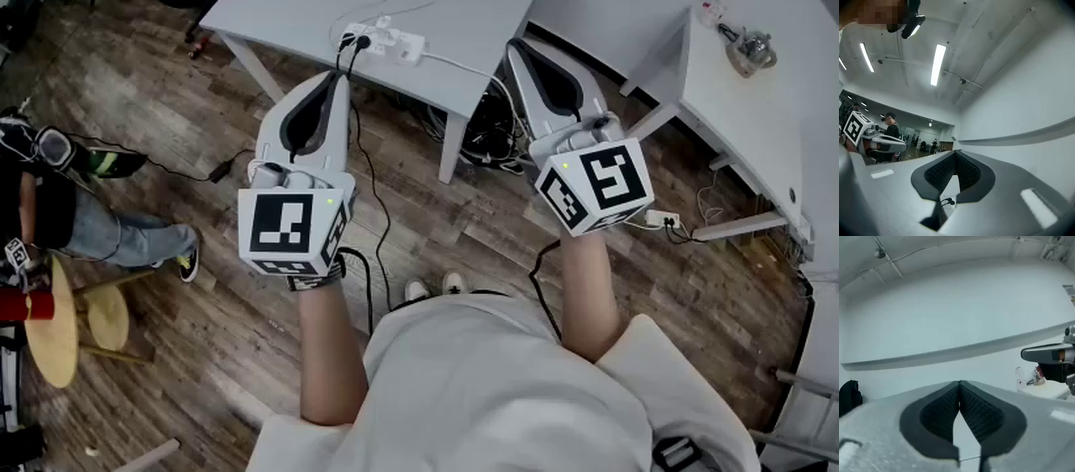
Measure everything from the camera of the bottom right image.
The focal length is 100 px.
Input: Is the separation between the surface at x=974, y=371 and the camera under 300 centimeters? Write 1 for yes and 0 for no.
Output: 1
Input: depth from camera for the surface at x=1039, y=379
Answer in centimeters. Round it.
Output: about 121 centimeters
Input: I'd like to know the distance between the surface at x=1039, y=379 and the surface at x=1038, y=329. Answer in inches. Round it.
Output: about 28 inches
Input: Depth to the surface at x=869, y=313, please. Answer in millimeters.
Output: about 1602 millimeters
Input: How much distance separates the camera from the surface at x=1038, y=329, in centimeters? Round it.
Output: about 125 centimeters
